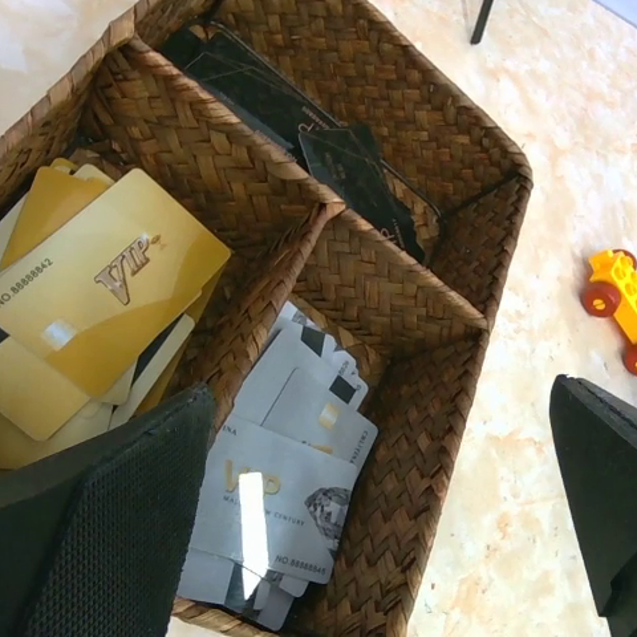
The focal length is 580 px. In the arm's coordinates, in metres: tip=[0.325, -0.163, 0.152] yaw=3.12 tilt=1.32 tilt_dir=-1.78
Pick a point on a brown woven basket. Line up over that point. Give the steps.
Brown woven basket: at (125, 113)
Going straight down, the gripper lands at: (209, 456)
Gap right in the picture ≈ -0.068 m
Gap up in the picture ≈ 0.118 m
Picture right, in the arm's axes = (cos(yaw), sin(yaw)) = (cos(3.12), sin(3.12)) = (-1.000, 0.022)
Picture up, in the arm's axes = (-sin(yaw), cos(yaw)) = (-0.022, -1.000)
Move = gap right × picture right + gap up × picture up = -0.068 × (-1.000, 0.022) + 0.118 × (-0.022, -1.000) = (0.065, -0.119) m
Goal = tip + move = (0.325, -0.163) + (0.065, -0.119) = (0.390, -0.282) m
Distance to move = √(0.065² + (-0.119)²) = 0.136 m
Lined up before the move (within 0.02 m)? 0.136 ≥ 0.02, so no
